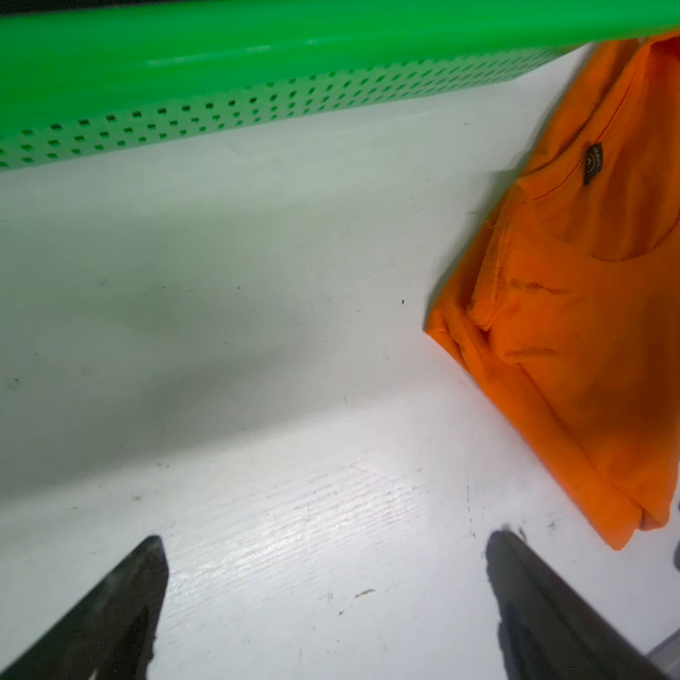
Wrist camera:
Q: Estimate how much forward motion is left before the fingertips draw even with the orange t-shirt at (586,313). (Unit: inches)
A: Approx. 5.7 inches.
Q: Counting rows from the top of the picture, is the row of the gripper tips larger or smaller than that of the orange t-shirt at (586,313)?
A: Larger.
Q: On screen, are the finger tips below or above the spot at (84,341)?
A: Below.
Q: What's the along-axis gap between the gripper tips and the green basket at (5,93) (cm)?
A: Approx. 1.2 centimetres.
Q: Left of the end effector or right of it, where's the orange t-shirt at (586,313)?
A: Right.
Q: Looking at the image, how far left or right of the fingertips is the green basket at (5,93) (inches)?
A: 2.2 inches to the left.
